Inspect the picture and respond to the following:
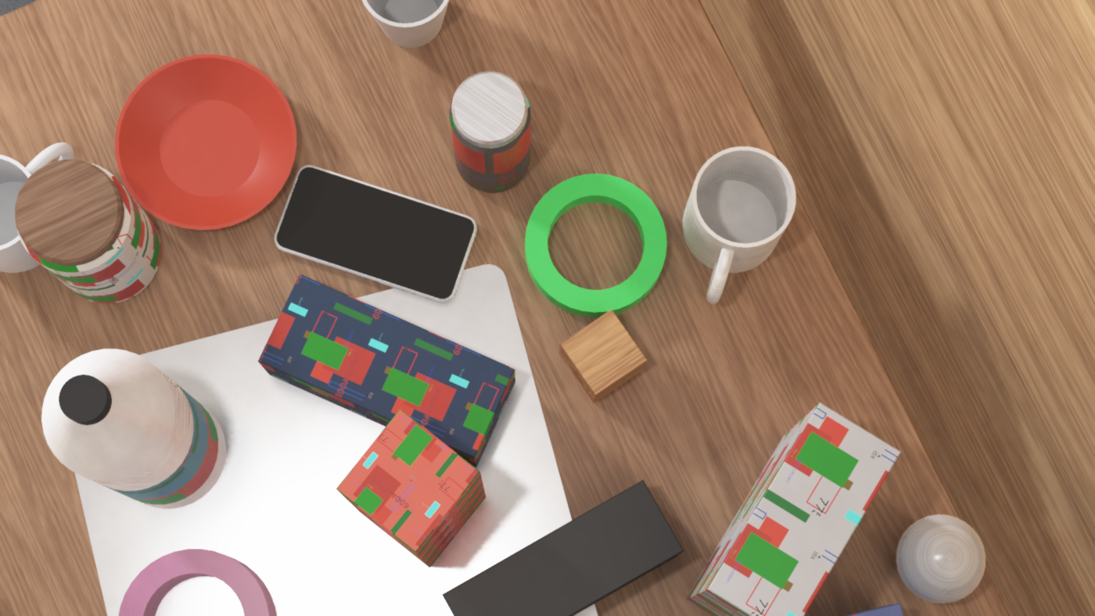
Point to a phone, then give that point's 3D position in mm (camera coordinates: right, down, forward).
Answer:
[375, 234], at (-135, -58, 1588)

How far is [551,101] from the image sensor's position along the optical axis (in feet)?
5.310

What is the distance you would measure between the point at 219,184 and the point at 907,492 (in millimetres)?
593

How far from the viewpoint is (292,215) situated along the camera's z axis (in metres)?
1.590

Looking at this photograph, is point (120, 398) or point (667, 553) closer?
point (120, 398)

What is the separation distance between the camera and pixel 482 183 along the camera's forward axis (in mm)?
1571

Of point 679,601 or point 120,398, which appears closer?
point 120,398

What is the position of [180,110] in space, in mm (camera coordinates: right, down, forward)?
(-294, -158, 1610)

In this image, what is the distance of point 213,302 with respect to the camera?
1586mm

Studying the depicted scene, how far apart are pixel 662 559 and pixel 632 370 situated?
0.150 m

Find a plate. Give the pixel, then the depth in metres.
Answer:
(206, 141), 1.605 metres

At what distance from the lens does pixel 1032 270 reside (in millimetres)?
1394

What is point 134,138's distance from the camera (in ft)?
5.226

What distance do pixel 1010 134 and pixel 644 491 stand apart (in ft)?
1.248

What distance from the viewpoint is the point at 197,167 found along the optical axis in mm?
1602

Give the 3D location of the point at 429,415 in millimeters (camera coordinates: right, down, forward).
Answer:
(-88, 80, 1500)

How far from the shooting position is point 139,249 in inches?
59.49

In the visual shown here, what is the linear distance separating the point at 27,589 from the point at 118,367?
0.315 metres

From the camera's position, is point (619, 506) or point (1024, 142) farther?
point (619, 506)
